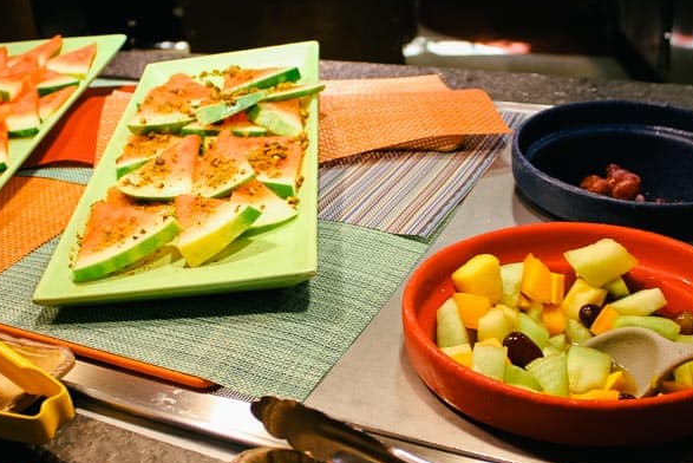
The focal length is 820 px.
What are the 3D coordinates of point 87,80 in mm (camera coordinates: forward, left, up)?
(1618, 521, 304)

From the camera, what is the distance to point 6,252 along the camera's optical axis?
1180 millimetres

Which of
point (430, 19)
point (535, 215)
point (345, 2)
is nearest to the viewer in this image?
point (535, 215)

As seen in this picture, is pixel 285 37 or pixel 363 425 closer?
pixel 363 425

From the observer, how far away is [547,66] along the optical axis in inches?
186

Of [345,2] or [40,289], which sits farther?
[345,2]

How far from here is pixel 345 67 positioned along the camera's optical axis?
6.09 feet

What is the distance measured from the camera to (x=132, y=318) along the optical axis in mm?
998

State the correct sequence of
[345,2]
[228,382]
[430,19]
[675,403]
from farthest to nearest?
1. [430,19]
2. [345,2]
3. [228,382]
4. [675,403]

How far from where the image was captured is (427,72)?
1.75 m

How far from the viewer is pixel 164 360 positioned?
91cm

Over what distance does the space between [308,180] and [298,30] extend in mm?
2919

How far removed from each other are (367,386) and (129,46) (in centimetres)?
400

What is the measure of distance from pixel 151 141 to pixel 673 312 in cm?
83

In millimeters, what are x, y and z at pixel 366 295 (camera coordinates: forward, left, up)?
(1022, -24, -80)

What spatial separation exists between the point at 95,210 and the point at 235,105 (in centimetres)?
35

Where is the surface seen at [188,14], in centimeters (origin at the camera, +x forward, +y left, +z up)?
(394, 77, 106)

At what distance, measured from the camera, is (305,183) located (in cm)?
117

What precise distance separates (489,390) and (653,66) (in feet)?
11.8

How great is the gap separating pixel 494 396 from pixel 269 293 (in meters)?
0.36

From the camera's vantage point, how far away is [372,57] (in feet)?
13.0

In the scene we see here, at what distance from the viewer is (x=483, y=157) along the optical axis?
53.3 inches

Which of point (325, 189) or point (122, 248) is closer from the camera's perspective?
point (122, 248)
